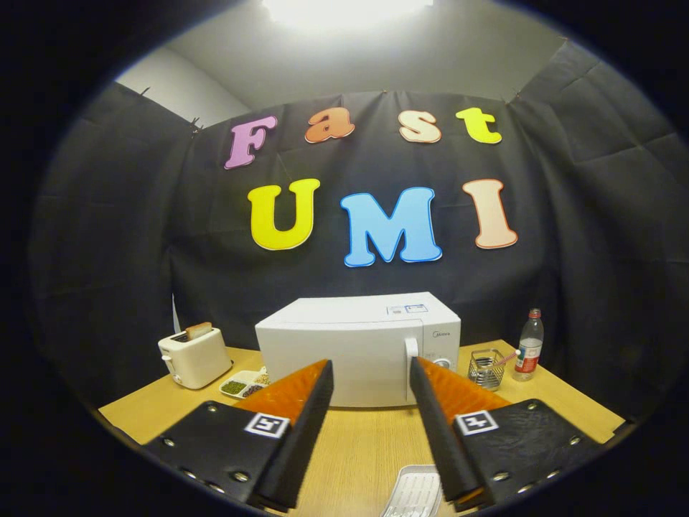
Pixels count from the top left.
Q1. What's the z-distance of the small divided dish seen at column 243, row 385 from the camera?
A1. 20.8in

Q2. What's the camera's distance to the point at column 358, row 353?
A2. 15.9in

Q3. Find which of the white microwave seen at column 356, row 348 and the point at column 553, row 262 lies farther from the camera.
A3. The point at column 553, row 262

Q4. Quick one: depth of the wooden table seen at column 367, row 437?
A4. 12.5in

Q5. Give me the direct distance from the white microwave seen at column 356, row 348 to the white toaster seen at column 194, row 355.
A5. 18.5in

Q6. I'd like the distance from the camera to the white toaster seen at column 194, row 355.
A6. 19.8in

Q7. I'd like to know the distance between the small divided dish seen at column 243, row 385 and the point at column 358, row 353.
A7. 15.7in

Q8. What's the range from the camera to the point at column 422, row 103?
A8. 34.4in

